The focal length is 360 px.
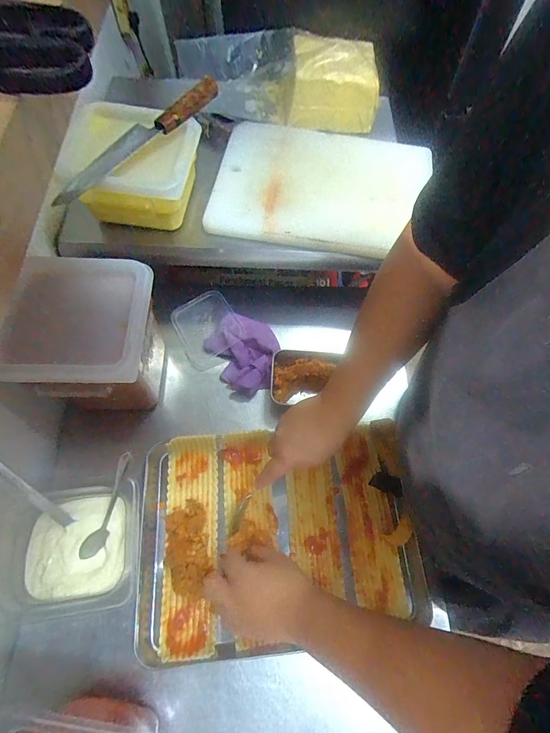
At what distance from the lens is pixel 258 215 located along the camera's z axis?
0.643m

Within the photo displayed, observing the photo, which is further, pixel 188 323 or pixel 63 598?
pixel 188 323

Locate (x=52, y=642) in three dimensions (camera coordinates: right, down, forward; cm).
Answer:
(-29.6, 37.1, 46.6)

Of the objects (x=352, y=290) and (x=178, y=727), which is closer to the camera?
(x=178, y=727)

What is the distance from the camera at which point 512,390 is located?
22.5 cm

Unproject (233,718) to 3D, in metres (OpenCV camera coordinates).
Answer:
(-0.053, 0.460, 0.431)

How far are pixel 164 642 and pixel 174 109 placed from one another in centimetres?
77.6

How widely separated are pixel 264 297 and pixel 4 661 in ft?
2.219

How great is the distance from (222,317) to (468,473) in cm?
51.4

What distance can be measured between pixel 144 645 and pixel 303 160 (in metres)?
0.841

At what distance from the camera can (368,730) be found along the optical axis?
1.364 ft

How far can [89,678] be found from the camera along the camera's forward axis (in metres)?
0.454

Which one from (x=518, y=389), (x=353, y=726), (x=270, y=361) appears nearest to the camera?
(x=518, y=389)

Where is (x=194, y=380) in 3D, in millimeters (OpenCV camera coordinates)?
(-143, 31, 656)

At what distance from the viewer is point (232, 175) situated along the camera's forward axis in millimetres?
685

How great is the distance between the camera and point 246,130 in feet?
2.457

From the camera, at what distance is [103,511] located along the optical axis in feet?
1.635

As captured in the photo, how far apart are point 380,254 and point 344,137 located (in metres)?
0.296

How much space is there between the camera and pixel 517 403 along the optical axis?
224mm

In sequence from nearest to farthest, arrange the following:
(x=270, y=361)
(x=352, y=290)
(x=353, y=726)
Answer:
(x=353, y=726) < (x=270, y=361) < (x=352, y=290)

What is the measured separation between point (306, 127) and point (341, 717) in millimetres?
991

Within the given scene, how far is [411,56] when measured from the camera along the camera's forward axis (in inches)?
28.49

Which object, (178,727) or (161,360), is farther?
(161,360)
